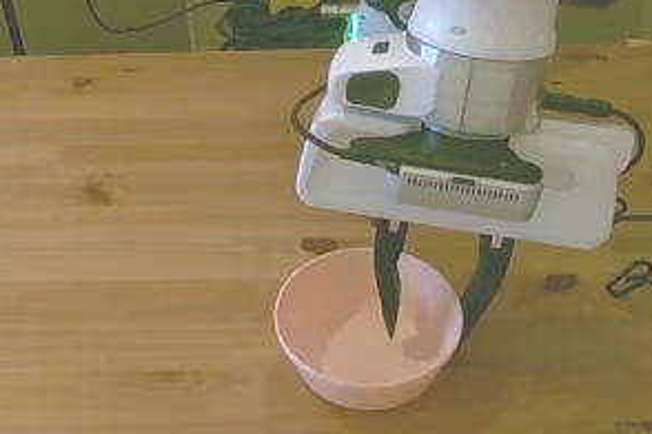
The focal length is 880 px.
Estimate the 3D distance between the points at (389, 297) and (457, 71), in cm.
18.1
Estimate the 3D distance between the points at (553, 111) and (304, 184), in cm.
15.9
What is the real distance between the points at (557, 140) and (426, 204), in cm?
8.9
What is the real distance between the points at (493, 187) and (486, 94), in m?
0.076
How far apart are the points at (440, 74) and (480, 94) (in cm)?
2.5
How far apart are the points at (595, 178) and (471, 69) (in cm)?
11.0
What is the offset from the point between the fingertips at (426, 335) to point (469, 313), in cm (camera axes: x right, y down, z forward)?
2.4, -2.1, -2.6
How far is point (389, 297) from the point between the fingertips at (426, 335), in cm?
4.6
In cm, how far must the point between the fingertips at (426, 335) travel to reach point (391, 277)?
5.9
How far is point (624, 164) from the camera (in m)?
0.532
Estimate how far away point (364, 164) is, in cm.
54.8
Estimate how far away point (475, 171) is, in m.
0.539
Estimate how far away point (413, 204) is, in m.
0.552
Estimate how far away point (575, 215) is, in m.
0.535
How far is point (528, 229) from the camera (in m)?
0.544
